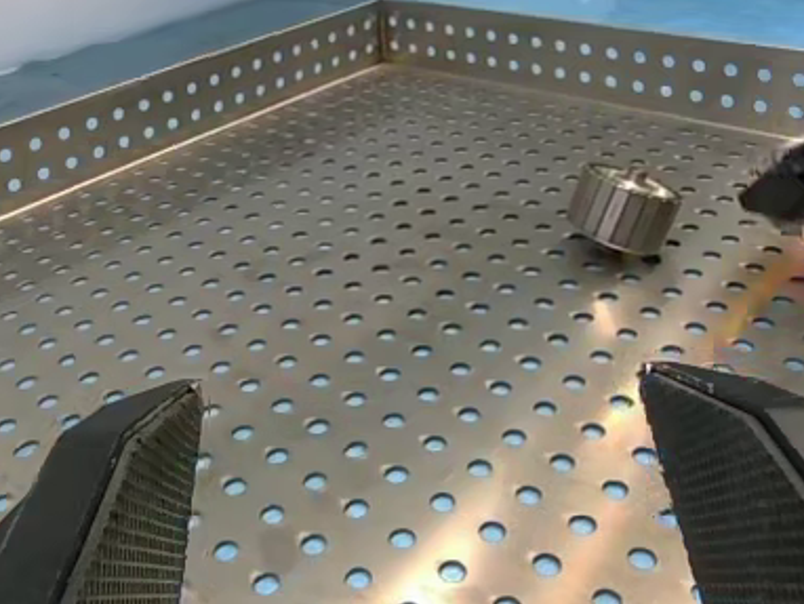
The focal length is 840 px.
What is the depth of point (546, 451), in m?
0.247
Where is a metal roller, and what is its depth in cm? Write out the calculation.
Pixel: (621, 207)
Edge pixels: (575, 189), (669, 226)
Apparent size = sqrt((669 - 575)^2 + (226 - 189)^2) = 101 px
Actual size: about 3.8 cm
Distance = focal length * actual size / apparent size = 840 * 3.8 / 101 = 31.6 cm
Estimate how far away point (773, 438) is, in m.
0.079
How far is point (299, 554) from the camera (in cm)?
22.3
